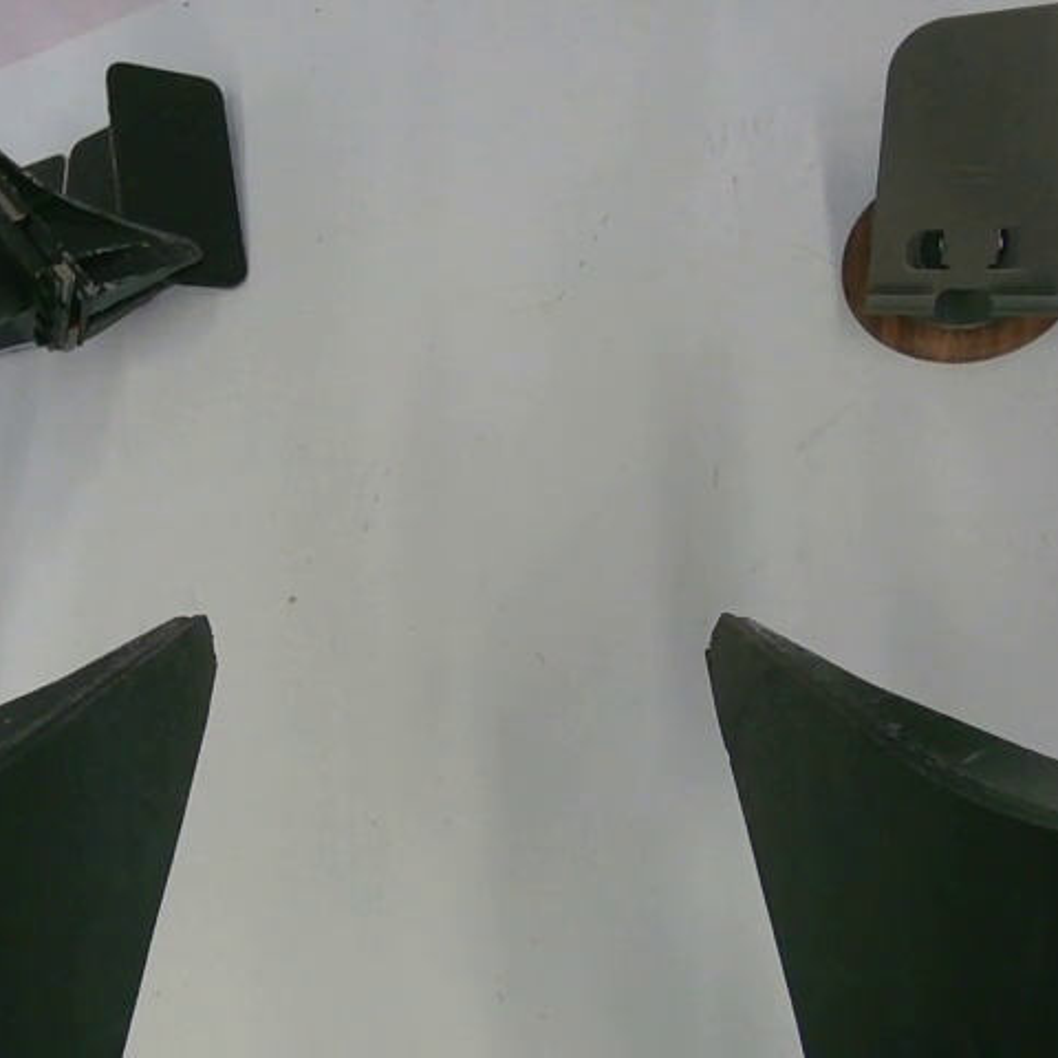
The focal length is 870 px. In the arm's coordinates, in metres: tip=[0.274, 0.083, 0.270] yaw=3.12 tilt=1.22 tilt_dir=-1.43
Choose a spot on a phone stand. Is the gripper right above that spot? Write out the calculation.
Phone stand: pixel (977, 177)
Spot straight below the gripper: (701, 729)
Error right in the image ~ 0.125 m
Error up in the image ~ 0.179 m
Image right, in the arm's axes = (cos(yaw), sin(yaw)) = (cos(3.12), sin(3.12)) = (-1.000, 0.022)
Image up, in the arm's axes = (-sin(yaw), cos(yaw)) = (-0.022, -1.000)
Move = error right * image right + error up * image up = 0.125 * (-1.000, 0.022) + 0.179 * (-0.022, -1.000) = (-0.129, -0.176) m
New position = tip + move = (0.274, 0.083) + (-0.129, -0.176) = (0.145, -0.093) m
Length of the move = sqrt((-0.129)**2 + (-0.176)**2) = 0.218 m
Lined up (within 0.02 m)? 0.218 >= 0.02, so no
